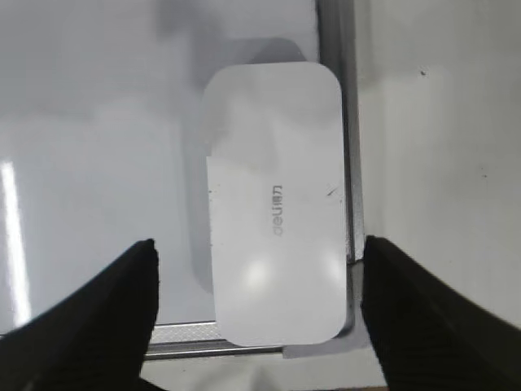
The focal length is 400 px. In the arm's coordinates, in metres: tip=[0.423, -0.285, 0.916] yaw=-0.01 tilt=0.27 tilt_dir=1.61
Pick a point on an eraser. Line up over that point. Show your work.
Eraser: at (276, 204)
Going straight down, the gripper lands at: (257, 218)
Offset right in the image ≈ 0.008 m
Offset up in the image ≈ 0.006 m
Image right, in the arm's axes = (cos(yaw), sin(yaw)) = (cos(-0.01), sin(-0.01)) = (1.000, -0.010)
Image up, in the arm's axes = (-sin(yaw), cos(yaw)) = (0.010, 1.000)
Move = offset right · image right + offset up · image up = 0.008 · (1.000, -0.010) + 0.006 · (0.010, 1.000) = (0.008, 0.006) m
New position = tip + move = (0.423, -0.285) + (0.008, 0.006) = (0.431, -0.279) m
Length of the move = √(0.008² + 0.006²) = 0.010 m
Lined up before the move (within 0.02 m)? 0.010 < 0.02, so yes
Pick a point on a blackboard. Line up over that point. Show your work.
Blackboard: at (98, 163)
Going straight down, the gripper lands at: (257, 218)
Offset right in the image ≈ -0.082 m
Offset up in the image ≈ 0.020 m
Image right, in the arm's axes = (cos(yaw), sin(yaw)) = (cos(-0.01), sin(-0.01)) = (1.000, -0.010)
Image up, in the arm's axes = (-sin(yaw), cos(yaw)) = (0.010, 1.000)
Move = offset right · image right + offset up · image up = -0.082 · (1.000, -0.010) + 0.020 · (0.010, 1.000) = (-0.082, 0.021) m
New position = tip + move = (0.423, -0.285) + (-0.082, 0.021) = (0.341, -0.264) m
Length of the move = √((-0.082)² + 0.021²) = 0.085 m
Lined up before the move (within 0.02 m)? 0.085 ≥ 0.02, so no
